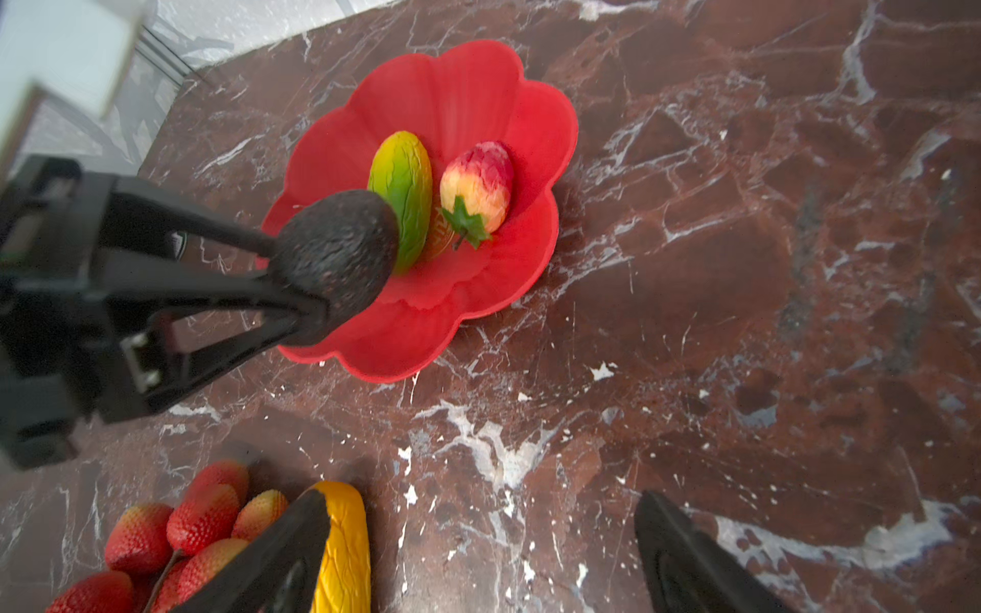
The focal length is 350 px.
> To make the centring error on the yellow fruit at (342,594) worse, should the camera be rotated right or left?
right
> To place a caption next to the green fruit at (400,180) inside the gap between the green fruit at (400,180) and the gripper, should it sit to the left or right of the green fruit at (400,180)?
right
> From the camera's view, which way would the yellow fruit at (342,594) have to be slid to move it toward the gripper, left or right?
right
